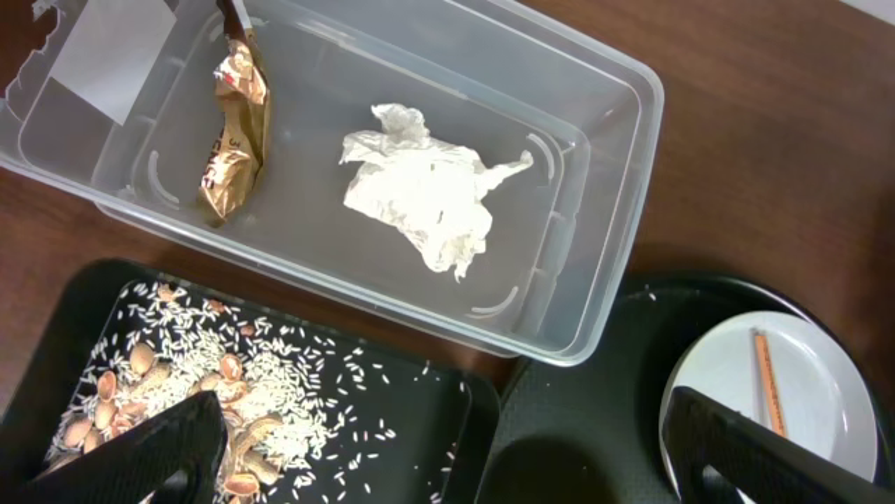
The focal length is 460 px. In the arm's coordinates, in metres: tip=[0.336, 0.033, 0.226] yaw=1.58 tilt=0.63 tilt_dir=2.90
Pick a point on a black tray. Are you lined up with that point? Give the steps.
Black tray: at (437, 405)
Where the gripper would land if lowered vertically: (389, 348)
Gap right in the image ≈ 0.036 m
Gap up in the image ≈ -0.041 m
Image right, in the arm's axes = (cos(yaw), sin(yaw)) = (cos(1.58), sin(1.58)) = (-0.009, 1.000)
Image up, in the arm's axes = (-sin(yaw), cos(yaw)) = (-1.000, -0.009)
Move = gap right × image right + gap up × image up = 0.036 × (-0.009, 1.000) + (-0.041) × (-1.000, -0.009) = (0.041, 0.036) m
Goal = tip + move = (0.336, 0.033) + (0.041, 0.036) = (0.377, 0.069) m
Length of the move = √(0.041² + 0.036²) = 0.055 m
Lined up (within 0.02 m)? 0.055 ≥ 0.02, so no
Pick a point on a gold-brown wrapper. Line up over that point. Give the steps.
Gold-brown wrapper: at (234, 168)
Where the gripper would land if lowered vertically: (389, 348)
Gap right in the image ≈ -0.104 m
Gap up in the image ≈ 0.115 m
Image right, in the arm's axes = (cos(yaw), sin(yaw)) = (cos(1.58), sin(1.58)) = (-0.009, 1.000)
Image up, in the arm's axes = (-sin(yaw), cos(yaw)) = (-1.000, -0.009)
Move = gap right × image right + gap up × image up = -0.104 × (-0.009, 1.000) + 0.115 × (-1.000, -0.009) = (-0.114, -0.105) m
Goal = tip + move = (0.336, 0.033) + (-0.114, -0.105) = (0.222, -0.072) m
Length of the move = √((-0.114)² + (-0.105)²) = 0.155 m
Lined up already (within 0.02 m)? 0.155 ≥ 0.02, so no
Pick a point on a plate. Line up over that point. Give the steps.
Plate: at (821, 389)
Where the gripper would land if lowered vertically: (389, 348)
Gap right in the image ≈ 0.362 m
Gap up in the image ≈ -0.037 m
Image right, in the arm's axes = (cos(yaw), sin(yaw)) = (cos(1.58), sin(1.58)) = (-0.009, 1.000)
Image up, in the arm's axes = (-sin(yaw), cos(yaw)) = (-1.000, -0.009)
Move = gap right × image right + gap up × image up = 0.362 × (-0.009, 1.000) + (-0.037) × (-1.000, -0.009) = (0.034, 0.362) m
Goal = tip + move = (0.336, 0.033) + (0.034, 0.362) = (0.370, 0.395) m
Length of the move = √(0.034² + 0.362²) = 0.364 m
Lined up already (within 0.02 m)? 0.364 ≥ 0.02, so no
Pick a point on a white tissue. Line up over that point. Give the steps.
White tissue: at (424, 181)
Where the gripper would land if lowered vertically: (389, 348)
Gap right in the image ≈ 0.018 m
Gap up in the image ≈ 0.109 m
Image right, in the arm's axes = (cos(yaw), sin(yaw)) = (cos(1.58), sin(1.58)) = (-0.009, 1.000)
Image up, in the arm's axes = (-sin(yaw), cos(yaw)) = (-1.000, -0.009)
Move = gap right × image right + gap up × image up = 0.018 × (-0.009, 1.000) + 0.109 × (-1.000, -0.009) = (-0.109, 0.017) m
Goal = tip + move = (0.336, 0.033) + (-0.109, 0.017) = (0.227, 0.050) m
Length of the move = √((-0.109)² + 0.017²) = 0.110 m
Lined up already (within 0.02 m)? 0.110 ≥ 0.02, so no
